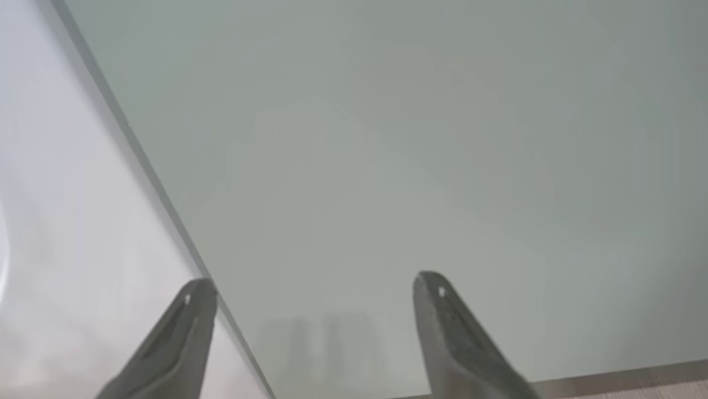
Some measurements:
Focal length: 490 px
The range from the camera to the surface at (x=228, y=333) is 366 mm.
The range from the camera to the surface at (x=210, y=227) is 286 mm.
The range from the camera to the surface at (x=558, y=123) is 261 mm.
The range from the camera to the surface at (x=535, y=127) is 261 mm.
